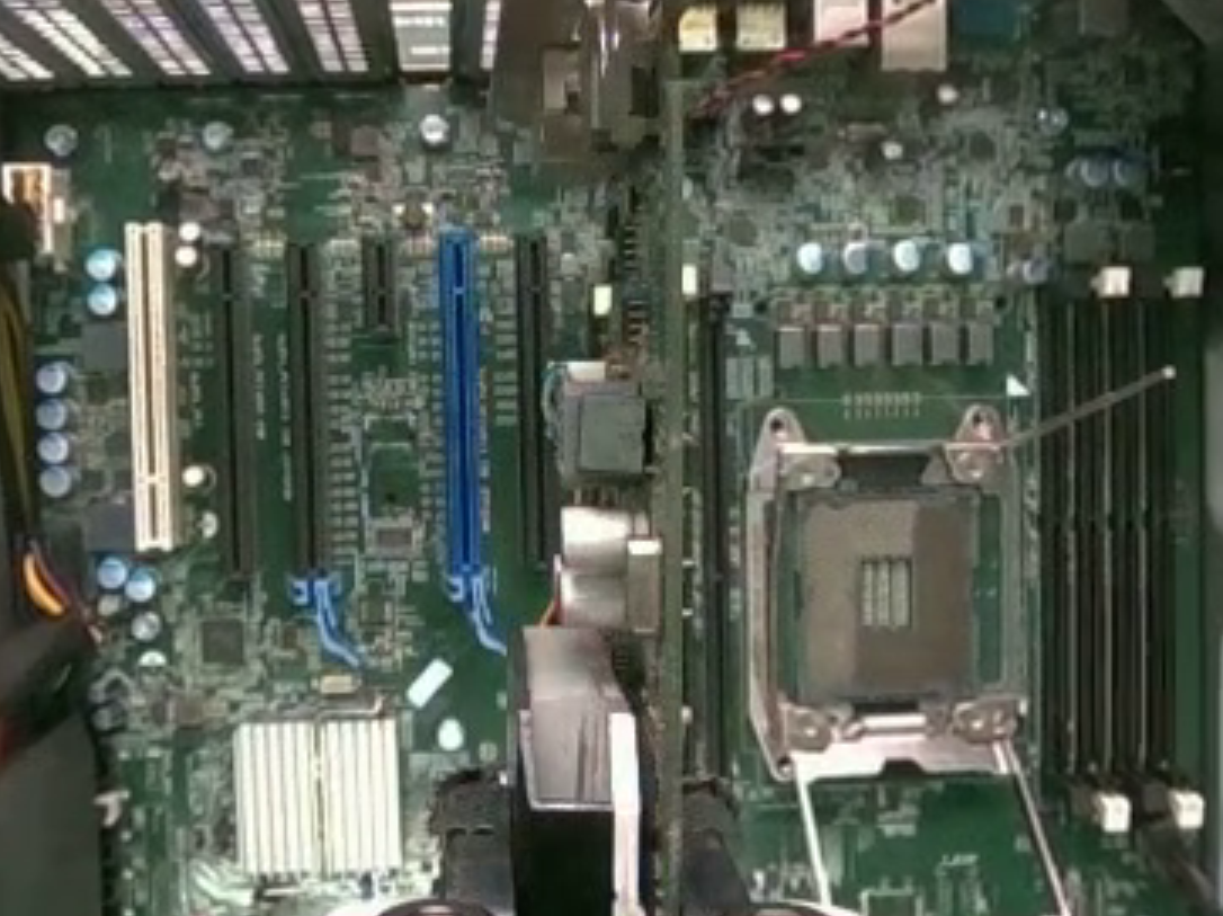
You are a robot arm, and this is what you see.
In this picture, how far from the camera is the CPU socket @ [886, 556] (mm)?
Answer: Depth: 366 mm.
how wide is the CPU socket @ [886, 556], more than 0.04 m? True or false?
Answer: true
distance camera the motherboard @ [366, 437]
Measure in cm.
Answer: The camera is 36.1 cm from the motherboard @ [366, 437].
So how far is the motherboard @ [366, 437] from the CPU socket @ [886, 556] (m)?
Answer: ~0.146 m
